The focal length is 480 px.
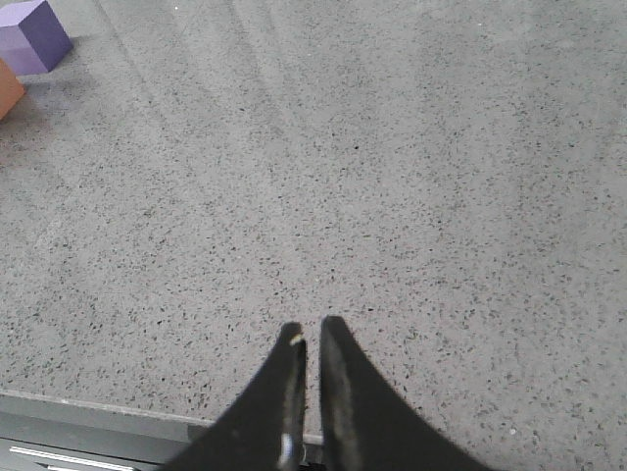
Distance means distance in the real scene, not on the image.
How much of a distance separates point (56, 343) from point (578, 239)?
0.325 meters

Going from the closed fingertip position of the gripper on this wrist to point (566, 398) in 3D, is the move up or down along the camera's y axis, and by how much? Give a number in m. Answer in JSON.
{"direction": "down", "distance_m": 0.050}

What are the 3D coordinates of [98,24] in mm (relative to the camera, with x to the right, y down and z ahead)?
(-278, -262, 638)

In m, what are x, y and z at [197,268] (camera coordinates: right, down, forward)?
(-0.077, 0.030, 0.327)

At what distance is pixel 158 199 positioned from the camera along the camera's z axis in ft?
1.253

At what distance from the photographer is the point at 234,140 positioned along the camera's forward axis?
413 millimetres

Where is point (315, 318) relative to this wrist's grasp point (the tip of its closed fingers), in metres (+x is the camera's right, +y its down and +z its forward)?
(0.000, 0.023, 0.166)

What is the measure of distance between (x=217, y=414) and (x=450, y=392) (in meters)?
0.121

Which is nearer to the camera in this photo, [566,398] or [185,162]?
[566,398]

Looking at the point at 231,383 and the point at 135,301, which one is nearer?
the point at 231,383

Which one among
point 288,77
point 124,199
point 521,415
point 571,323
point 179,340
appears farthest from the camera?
point 288,77

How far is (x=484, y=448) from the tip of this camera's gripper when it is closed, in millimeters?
147

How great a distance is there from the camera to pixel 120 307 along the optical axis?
318 mm

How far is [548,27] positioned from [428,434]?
45.8cm

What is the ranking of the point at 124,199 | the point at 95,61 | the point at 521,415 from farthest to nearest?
the point at 95,61
the point at 124,199
the point at 521,415

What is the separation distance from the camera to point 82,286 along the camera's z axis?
33.7cm

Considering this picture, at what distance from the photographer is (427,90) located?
40.5 centimetres

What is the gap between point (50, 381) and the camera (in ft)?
0.957

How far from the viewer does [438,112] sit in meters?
0.385

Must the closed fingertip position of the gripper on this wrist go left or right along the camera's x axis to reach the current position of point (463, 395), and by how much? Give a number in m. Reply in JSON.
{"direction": "right", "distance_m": 0.072}

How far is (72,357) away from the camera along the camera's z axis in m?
0.299

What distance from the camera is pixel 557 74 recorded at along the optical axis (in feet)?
1.264

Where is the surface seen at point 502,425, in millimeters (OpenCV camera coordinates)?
(89, 93, 226)

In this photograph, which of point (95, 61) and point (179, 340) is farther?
point (95, 61)

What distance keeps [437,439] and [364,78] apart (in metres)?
0.404

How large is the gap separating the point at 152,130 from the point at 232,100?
79 mm

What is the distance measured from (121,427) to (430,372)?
0.557 feet
